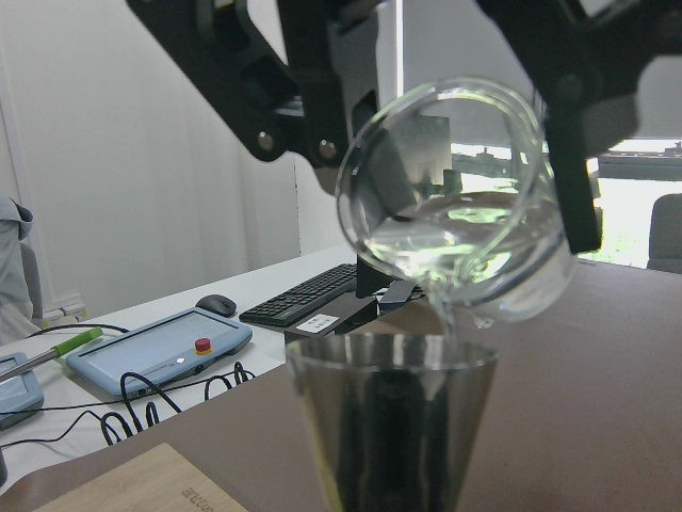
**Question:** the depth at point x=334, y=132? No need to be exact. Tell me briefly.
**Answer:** Somewhere near 138 millimetres.

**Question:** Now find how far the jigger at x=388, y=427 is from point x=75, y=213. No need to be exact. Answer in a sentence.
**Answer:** I'd say 2567 millimetres.

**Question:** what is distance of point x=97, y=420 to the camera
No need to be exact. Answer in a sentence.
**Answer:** The depth is 785 millimetres.

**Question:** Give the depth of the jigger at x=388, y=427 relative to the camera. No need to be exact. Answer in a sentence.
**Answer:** It's about 107 millimetres away.

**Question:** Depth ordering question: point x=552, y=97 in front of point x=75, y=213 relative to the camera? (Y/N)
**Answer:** Y

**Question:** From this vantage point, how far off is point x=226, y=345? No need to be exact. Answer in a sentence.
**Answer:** That's 967 millimetres.

